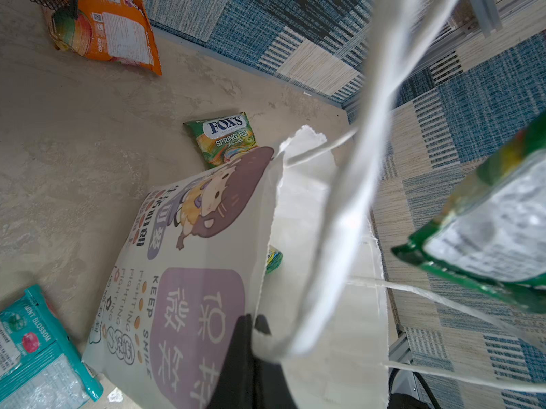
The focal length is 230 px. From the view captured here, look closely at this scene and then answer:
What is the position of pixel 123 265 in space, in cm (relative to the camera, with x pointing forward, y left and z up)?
(22.1, 15.4, -5.9)

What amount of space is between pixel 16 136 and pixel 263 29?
0.484m

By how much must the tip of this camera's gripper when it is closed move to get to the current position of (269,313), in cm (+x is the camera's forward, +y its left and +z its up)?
(17.1, -0.4, -6.8)

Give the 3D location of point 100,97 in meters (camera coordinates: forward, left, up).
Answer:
(0.318, 0.263, 0.153)

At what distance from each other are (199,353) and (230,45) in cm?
58.8

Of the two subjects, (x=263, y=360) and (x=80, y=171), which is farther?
(x=80, y=171)

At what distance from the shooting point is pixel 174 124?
391 mm

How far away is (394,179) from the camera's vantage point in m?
0.778

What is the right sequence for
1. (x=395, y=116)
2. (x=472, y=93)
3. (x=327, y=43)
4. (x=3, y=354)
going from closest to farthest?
(x=3, y=354) → (x=327, y=43) → (x=472, y=93) → (x=395, y=116)

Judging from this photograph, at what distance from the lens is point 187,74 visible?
1.412 ft

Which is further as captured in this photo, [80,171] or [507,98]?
[507,98]

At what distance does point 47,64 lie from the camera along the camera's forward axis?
0.923 ft

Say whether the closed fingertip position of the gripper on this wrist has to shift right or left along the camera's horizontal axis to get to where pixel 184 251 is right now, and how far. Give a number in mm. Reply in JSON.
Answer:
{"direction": "left", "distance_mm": 46}

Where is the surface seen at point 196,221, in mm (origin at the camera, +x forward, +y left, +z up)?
(143, 50, -10)

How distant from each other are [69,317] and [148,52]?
38.2cm

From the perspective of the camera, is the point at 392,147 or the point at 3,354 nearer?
the point at 3,354

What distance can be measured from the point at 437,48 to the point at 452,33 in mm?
40

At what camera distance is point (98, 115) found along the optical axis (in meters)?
0.312

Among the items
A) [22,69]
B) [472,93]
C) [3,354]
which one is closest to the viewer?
[3,354]

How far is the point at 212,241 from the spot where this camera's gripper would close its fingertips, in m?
0.047

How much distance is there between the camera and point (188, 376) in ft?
0.348

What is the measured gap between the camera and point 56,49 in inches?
11.46

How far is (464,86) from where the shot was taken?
643 mm

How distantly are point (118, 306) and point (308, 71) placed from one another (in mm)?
686

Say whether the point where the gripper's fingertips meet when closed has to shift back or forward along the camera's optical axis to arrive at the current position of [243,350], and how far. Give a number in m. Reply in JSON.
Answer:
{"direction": "back", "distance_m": 0.021}

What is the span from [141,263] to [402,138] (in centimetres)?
80.5

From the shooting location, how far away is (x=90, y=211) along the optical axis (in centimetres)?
28.4
